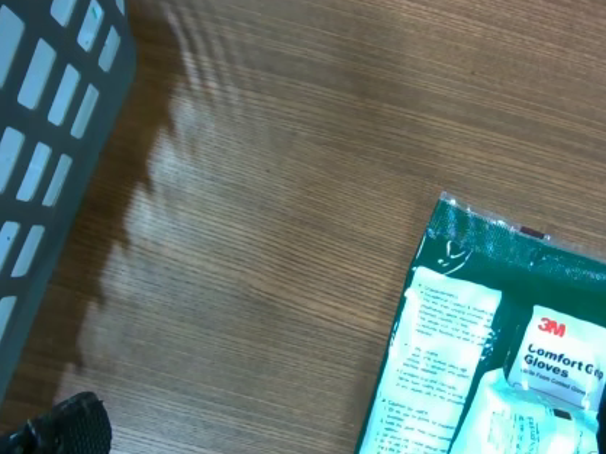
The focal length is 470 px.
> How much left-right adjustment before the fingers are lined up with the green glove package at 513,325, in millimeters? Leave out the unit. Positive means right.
92
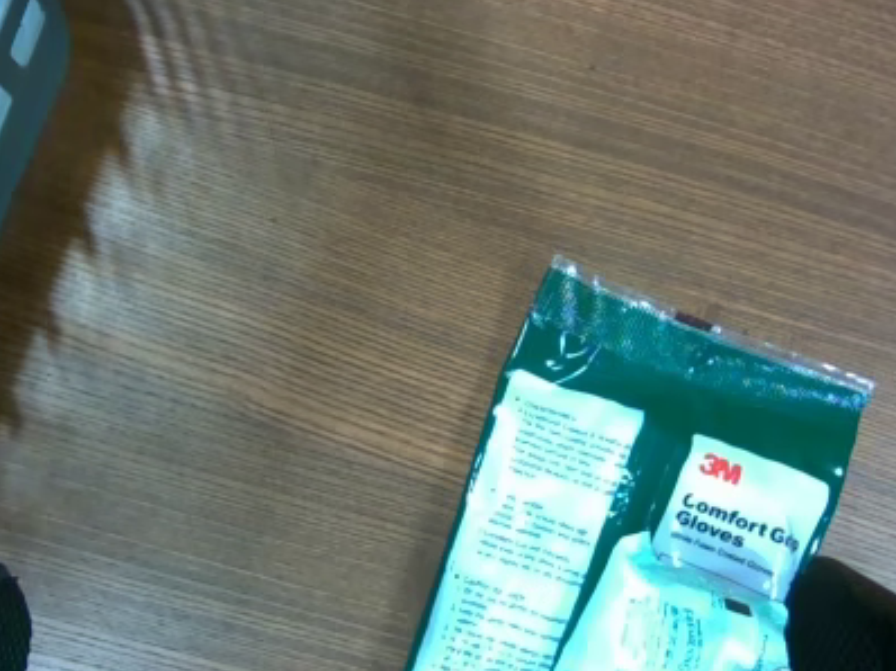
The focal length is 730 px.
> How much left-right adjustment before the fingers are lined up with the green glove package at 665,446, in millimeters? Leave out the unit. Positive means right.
95
